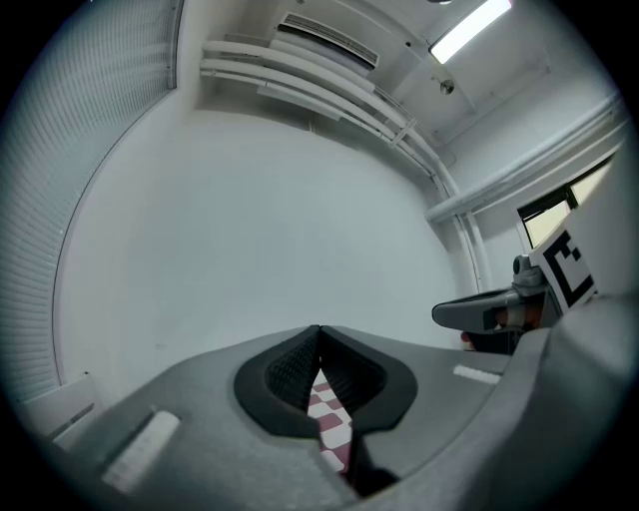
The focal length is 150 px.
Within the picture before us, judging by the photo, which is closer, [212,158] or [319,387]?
[319,387]

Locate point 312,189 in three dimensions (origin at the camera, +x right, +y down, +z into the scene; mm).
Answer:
(-51, -430, 940)

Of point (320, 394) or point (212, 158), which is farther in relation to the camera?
point (212, 158)

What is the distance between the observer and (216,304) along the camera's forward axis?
1.714ft

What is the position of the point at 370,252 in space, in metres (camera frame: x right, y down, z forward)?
(0.351, -0.018, 1.002)

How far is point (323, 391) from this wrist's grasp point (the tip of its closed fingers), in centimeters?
61.5

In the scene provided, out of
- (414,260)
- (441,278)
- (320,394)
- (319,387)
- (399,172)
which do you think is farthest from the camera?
(399,172)

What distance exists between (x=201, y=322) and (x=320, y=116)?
2165 mm

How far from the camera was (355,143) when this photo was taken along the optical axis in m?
1.50

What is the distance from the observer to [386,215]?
1.25m

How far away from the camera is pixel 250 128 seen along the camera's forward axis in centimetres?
88.4

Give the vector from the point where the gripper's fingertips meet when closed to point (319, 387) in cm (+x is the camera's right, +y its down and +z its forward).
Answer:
(-0.7, 50.5, 40.0)

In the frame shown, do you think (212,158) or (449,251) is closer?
(212,158)

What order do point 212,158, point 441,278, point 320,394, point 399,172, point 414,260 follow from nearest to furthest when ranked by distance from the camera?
1. point 320,394
2. point 212,158
3. point 414,260
4. point 441,278
5. point 399,172

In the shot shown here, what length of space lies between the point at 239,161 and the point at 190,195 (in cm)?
36.0

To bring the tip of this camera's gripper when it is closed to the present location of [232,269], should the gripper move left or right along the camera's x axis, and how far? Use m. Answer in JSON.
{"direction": "left", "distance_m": 0.384}

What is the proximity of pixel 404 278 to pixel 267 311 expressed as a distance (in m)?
1.02

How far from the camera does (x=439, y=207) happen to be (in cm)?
155.4

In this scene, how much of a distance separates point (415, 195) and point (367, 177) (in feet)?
3.25

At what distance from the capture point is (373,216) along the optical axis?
45.25 inches

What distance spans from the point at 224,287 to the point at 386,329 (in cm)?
94.6

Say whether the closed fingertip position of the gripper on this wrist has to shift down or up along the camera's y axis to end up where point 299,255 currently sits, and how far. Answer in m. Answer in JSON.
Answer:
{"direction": "up", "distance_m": 0.051}

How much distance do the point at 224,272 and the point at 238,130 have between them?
1.03 m

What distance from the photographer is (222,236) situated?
61.2cm

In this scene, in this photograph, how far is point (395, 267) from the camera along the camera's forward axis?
107.7 cm

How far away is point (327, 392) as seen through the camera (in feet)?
1.54

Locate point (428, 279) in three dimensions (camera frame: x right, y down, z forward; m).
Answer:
(1.066, 0.249, 1.278)
